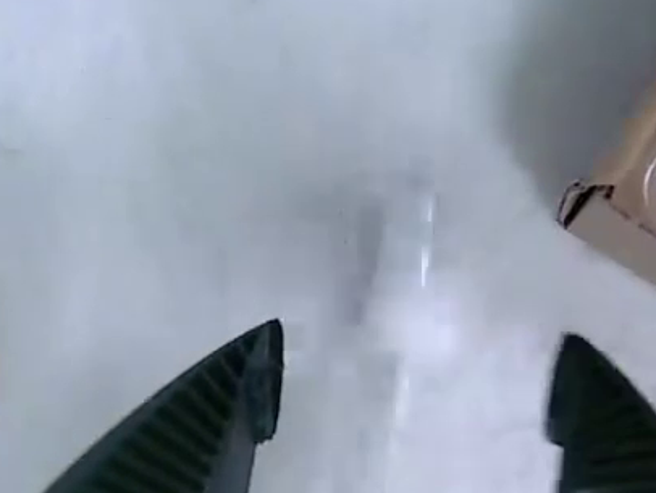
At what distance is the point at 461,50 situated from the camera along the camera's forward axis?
20.8 cm

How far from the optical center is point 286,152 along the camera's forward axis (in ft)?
0.697

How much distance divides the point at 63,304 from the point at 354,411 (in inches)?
3.62

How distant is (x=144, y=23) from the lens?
0.755ft

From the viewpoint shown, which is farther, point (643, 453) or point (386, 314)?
point (386, 314)

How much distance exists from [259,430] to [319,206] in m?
0.092

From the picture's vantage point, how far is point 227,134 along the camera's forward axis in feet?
0.713

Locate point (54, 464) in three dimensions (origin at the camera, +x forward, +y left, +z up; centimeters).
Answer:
(20.8, 7.8, -6.2)

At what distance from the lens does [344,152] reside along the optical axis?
20.9 centimetres

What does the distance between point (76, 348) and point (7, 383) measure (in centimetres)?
2.3

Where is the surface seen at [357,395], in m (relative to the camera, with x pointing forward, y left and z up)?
(0.195, -0.008, -0.040)

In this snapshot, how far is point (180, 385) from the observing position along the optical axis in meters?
0.116

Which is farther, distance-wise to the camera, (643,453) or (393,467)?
(393,467)

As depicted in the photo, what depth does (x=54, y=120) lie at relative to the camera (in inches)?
9.04

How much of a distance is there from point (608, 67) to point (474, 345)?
84 millimetres

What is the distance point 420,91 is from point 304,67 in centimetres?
3.5

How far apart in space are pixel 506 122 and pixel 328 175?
0.052m

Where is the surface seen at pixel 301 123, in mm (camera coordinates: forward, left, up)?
(213, 8, 36)

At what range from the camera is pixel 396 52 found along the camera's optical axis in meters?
0.212

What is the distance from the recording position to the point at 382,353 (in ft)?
0.643

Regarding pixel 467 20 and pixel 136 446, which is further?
pixel 467 20
